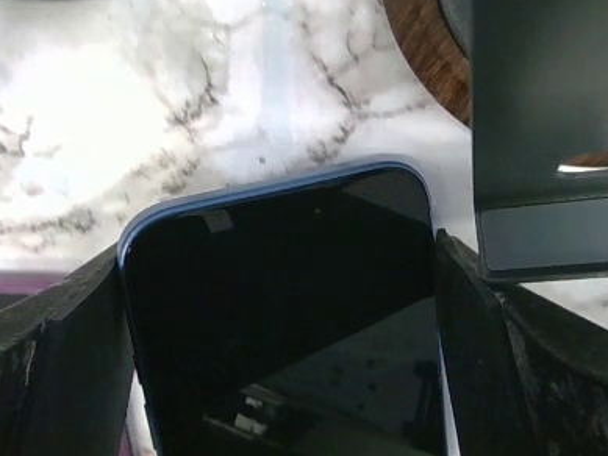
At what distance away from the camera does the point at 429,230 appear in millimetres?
141

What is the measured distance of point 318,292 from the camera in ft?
0.462

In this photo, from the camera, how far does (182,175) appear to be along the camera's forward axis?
16.0cm

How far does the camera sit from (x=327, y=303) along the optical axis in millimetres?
142

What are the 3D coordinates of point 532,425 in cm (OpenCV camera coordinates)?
(3.0, 2.6, 8.2)

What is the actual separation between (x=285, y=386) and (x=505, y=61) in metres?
0.102

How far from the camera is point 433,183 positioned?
14.7cm

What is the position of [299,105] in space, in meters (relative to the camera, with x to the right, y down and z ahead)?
(-0.001, -0.030, 0.147)

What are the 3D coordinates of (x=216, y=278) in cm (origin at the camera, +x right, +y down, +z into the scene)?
(-1.9, 1.1, 13.6)

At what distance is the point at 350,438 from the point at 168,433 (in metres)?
0.043

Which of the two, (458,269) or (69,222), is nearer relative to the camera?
(458,269)

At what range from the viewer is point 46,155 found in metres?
0.166

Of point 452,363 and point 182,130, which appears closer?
point 452,363

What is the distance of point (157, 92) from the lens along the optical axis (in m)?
0.153

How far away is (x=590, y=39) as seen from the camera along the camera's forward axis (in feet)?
0.197

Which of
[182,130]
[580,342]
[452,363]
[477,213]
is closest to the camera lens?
[580,342]

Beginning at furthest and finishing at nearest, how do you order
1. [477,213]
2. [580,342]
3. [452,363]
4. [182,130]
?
[182,130] → [452,363] → [477,213] → [580,342]

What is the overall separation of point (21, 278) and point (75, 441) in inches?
3.29

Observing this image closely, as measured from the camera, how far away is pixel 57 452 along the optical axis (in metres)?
0.102

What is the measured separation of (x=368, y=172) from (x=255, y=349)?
0.047m

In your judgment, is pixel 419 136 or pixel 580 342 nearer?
pixel 580 342

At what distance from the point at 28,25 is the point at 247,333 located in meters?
0.096

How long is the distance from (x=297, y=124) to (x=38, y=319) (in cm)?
7.5
